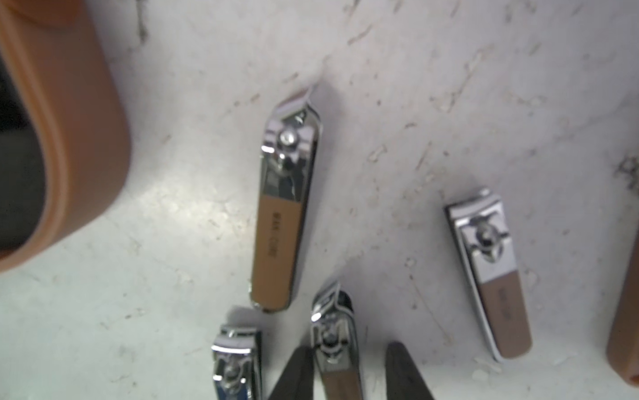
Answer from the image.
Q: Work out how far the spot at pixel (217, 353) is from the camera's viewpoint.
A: It's roughly 9 cm from the lens.
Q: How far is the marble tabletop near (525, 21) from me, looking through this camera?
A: 6 cm, roughly.
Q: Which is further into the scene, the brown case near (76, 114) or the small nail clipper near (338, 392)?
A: The farther one is the small nail clipper.
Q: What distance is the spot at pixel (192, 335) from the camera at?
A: The camera is 10 cm from the spot at pixel (192, 335).
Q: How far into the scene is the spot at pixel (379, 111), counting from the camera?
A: That's 7 cm.
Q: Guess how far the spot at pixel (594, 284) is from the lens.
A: It's roughly 8 cm from the lens.
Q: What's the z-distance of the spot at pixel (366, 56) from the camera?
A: Roughly 7 cm from the viewpoint.
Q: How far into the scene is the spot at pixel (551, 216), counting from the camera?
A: Depth: 8 cm.
